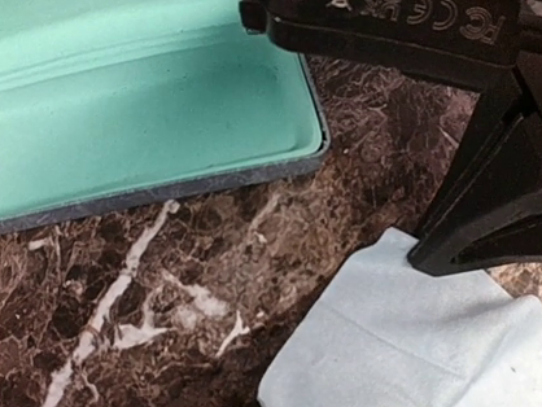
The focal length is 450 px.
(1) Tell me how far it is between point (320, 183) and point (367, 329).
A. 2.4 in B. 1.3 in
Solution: A
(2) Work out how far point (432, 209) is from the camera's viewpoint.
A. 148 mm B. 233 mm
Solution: A
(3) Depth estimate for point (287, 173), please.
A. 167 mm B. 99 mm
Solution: A
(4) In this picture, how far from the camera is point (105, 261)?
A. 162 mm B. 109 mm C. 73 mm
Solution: A
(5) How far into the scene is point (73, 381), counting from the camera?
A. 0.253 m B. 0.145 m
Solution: B
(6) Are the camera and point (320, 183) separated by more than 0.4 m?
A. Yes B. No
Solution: B
